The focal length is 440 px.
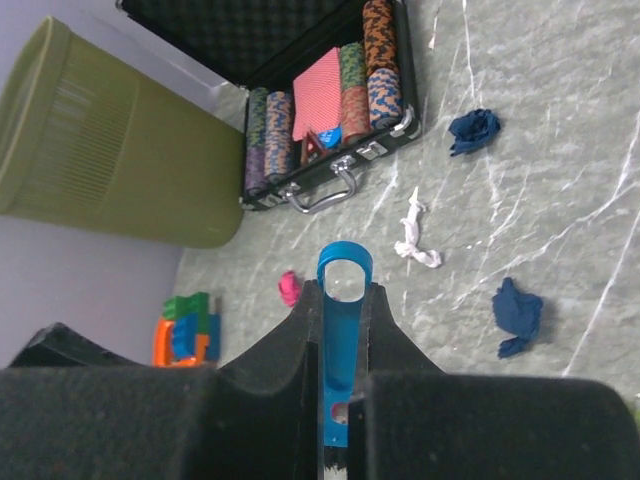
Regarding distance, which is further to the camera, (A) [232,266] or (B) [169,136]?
(A) [232,266]

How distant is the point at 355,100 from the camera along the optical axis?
51.5 cm

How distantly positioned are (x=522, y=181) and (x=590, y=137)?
6.6cm

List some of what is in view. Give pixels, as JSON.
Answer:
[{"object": "handle", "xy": [343, 330]}]

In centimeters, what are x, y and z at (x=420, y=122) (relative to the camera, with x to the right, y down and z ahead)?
(11.5, -13.4, 48.6)

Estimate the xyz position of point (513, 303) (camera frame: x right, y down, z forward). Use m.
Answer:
(0.159, 0.052, 0.343)

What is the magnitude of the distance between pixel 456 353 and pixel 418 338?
0.145ft

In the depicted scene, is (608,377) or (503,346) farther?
(503,346)

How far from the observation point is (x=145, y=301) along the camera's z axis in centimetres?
81.4

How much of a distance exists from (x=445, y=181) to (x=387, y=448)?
0.439m

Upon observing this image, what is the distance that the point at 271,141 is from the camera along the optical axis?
24.40 inches

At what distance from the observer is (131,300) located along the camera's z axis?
31.43 inches

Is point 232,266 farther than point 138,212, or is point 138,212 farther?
point 232,266

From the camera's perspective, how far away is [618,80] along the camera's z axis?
0.341 metres

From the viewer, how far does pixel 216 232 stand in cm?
69.0

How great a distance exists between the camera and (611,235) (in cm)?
31.8

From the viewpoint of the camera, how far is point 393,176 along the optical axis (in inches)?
19.61

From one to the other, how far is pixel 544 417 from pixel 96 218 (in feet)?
2.107
